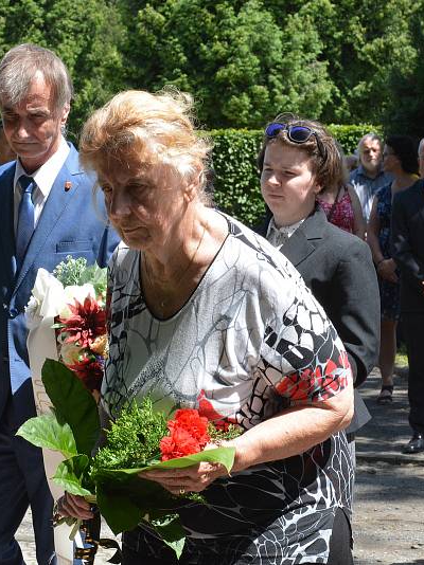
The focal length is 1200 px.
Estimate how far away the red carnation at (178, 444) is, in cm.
259.0
